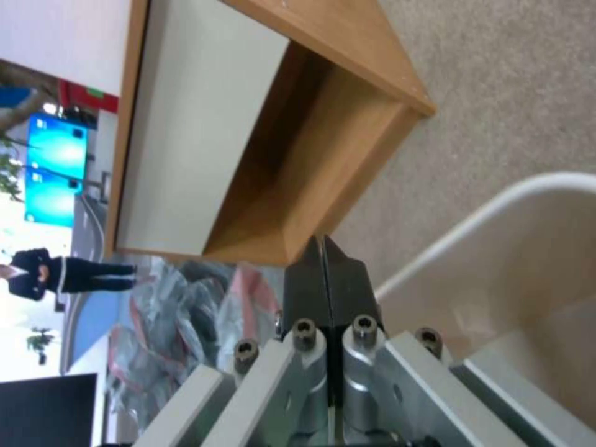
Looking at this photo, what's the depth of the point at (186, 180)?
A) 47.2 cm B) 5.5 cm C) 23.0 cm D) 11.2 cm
A

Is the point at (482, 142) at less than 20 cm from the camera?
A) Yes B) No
B

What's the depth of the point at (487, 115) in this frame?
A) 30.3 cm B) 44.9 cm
B

